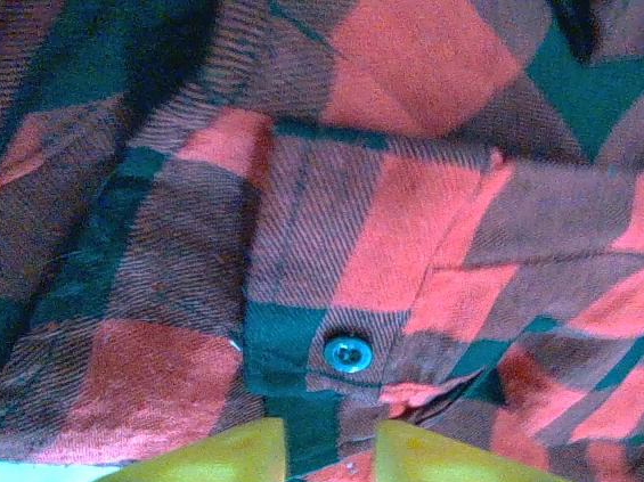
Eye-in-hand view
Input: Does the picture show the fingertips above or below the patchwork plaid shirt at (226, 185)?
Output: below
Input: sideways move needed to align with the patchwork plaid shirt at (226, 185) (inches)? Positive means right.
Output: -0.8
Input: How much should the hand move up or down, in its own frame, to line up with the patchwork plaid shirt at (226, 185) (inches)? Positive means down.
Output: -1.9
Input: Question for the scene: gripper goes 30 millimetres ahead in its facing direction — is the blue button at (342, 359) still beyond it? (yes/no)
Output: no
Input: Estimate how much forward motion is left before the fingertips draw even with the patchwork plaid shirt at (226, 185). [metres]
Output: 0.021
